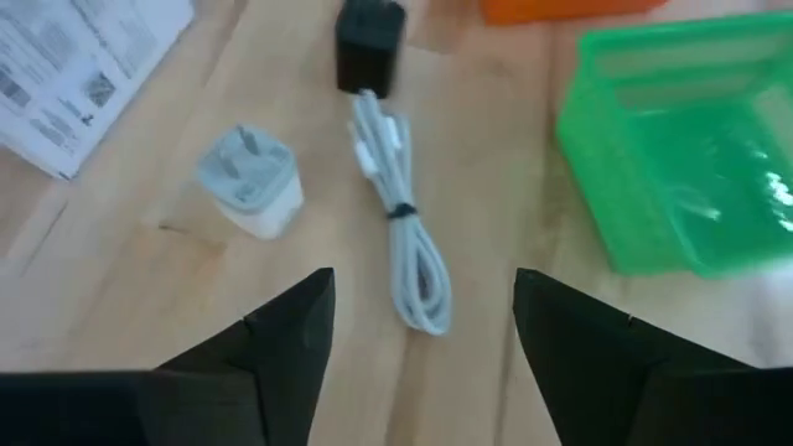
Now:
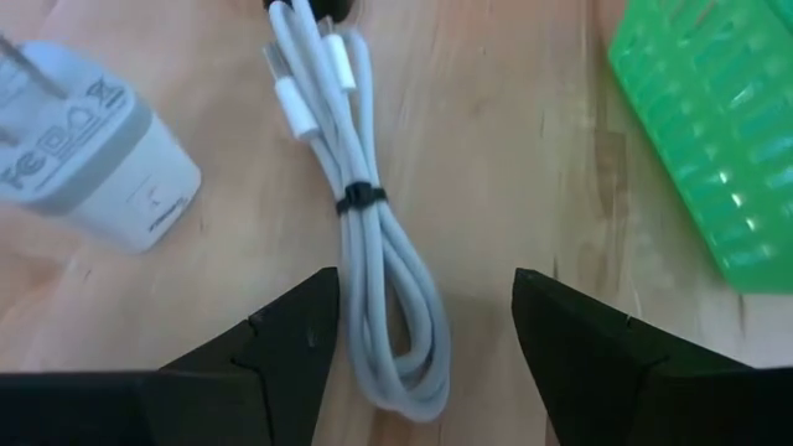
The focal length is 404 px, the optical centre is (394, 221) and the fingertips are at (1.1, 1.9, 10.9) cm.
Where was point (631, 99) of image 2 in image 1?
[568, 156]
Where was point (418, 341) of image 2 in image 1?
[434, 293]
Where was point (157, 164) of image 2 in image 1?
[289, 188]
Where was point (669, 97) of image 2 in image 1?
[591, 157]
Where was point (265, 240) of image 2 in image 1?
[341, 233]
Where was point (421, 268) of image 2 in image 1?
[436, 254]
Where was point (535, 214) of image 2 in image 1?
[505, 226]
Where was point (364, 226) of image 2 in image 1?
[404, 228]
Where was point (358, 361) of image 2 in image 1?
[400, 304]
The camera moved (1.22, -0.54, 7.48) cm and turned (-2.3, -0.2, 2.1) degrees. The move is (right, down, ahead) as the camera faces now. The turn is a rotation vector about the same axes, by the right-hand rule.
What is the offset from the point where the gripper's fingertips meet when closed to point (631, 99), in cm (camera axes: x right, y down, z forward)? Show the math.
Match in image 1: (568, 156)
Lens distortion: small
Without the rotation = (568, 156) rotated by (2.3, 0.2, -2.1) degrees = (568, 133)
Parallax in x = 568 - 631 = -63 px
Pixels from centre = 568 - 394 = 174 px
Depth = (focal length * move right - pixels from centre * move ahead) / parallax = (404 * 1.22 - 174 * 7.48) / (-63) = (492.88 - 1301.52) / (-63) = -808.64 / (-63) = 12.8 cm
Right of the camera = (x - centre x) * depth / focal length = (631 - 394) * 12.8 / 404 = 7.5 cm
Down from the camera = (y - centre y) * depth / focal length = (99 - 221) * 12.8 / 404 = -3.9 cm
Offset = (right, down, depth) - fingertips = (7.5, -3.9, 12.8) - (1.1, 1.9, 10.9) = (6.4, -5.8, 1.9) cm
Between the fingers? no
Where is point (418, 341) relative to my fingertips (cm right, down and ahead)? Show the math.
Match in image 1: (434, 293)
Lens distortion: small
Without the rotation = (434, 293) rotated by (2.3, 0.2, -2.1) degrees = (437, 275)
Parallax in y = 275 - 341 = -66 px
Pixels from centre = 275 - 221 = 54 px
Depth = (focal length * move down - pixels from centre * move ahead) / parallax = (404 * (-0.54) - 54 * 7.48) / (-66) = (-218.16 - 403.92) / (-66) = -622.08 / (-66) = 9.4 cm
Right of the camera = (x - centre x) * depth / focal length = (418 - 394) * 9.4 / 404 = 0.6 cm
Down from the camera = (y - centre y) * depth / focal length = (341 - 221) * 9.4 / 404 = 2.8 cm
Offset = (right, down, depth) - fingertips = (0.6, 2.8, 9.4) - (1.1, 1.9, 10.9) = (-0.5, 0.9, -1.5) cm
Between the fingers? yes
